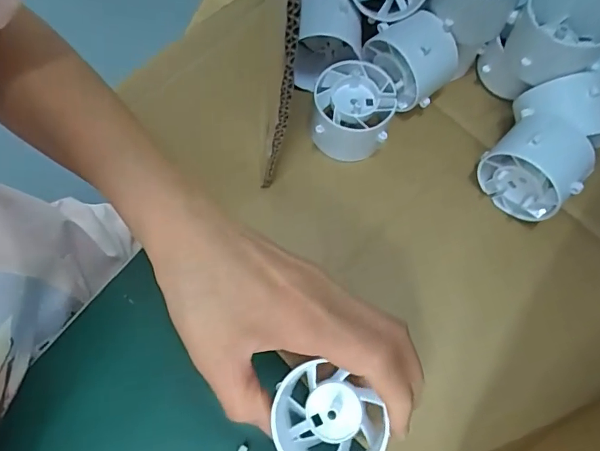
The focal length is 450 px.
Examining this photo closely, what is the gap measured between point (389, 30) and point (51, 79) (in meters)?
0.189

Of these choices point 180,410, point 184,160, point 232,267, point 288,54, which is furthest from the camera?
point 184,160

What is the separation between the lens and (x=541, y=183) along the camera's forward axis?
0.242 metres

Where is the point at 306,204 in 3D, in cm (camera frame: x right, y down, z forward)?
(0.4, -1.3, 27.7)

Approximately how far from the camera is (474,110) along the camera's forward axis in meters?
0.298

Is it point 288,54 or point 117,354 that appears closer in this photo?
point 288,54

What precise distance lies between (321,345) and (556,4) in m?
0.233

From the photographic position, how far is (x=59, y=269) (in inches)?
10.12

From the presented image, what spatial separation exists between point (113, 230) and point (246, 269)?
0.965 feet

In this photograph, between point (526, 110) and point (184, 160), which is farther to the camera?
point (184, 160)

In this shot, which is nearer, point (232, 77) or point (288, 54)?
point (288, 54)

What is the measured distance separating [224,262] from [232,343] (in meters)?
0.035

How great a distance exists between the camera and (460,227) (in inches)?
10.76

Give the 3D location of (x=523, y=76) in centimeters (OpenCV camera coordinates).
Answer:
(13.2, -8.8, 26.4)

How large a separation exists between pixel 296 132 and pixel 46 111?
0.455 feet

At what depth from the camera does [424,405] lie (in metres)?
0.236

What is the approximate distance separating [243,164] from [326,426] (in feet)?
0.535

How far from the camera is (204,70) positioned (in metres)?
0.298

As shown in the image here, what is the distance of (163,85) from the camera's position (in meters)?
0.303

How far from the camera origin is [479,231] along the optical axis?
10.73 inches

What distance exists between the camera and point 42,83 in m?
0.223

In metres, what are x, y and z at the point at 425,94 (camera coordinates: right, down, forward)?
(0.077, -0.080, 0.275)

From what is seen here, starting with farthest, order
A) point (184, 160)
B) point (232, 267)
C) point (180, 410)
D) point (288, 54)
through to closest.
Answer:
point (184, 160) → point (180, 410) → point (232, 267) → point (288, 54)
